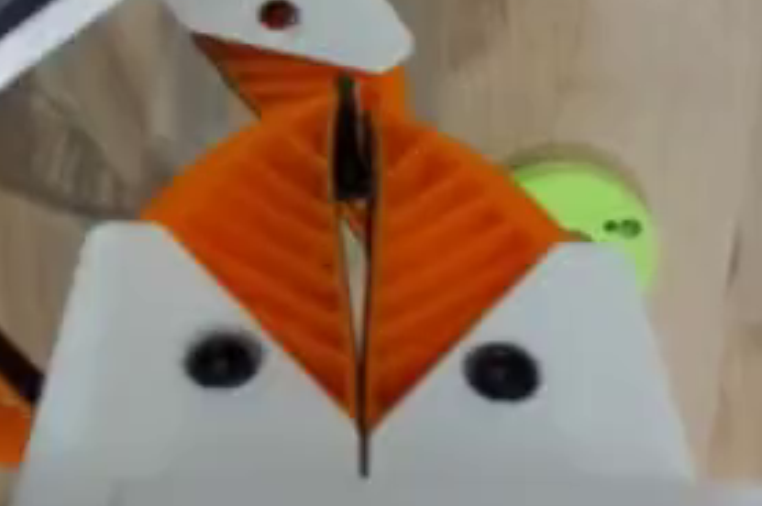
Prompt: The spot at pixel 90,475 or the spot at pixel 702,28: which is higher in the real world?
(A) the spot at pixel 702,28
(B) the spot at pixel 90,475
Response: B

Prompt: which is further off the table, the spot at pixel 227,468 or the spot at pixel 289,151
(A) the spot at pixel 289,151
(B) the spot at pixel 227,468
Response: B

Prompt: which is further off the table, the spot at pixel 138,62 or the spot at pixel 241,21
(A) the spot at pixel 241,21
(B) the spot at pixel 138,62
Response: A

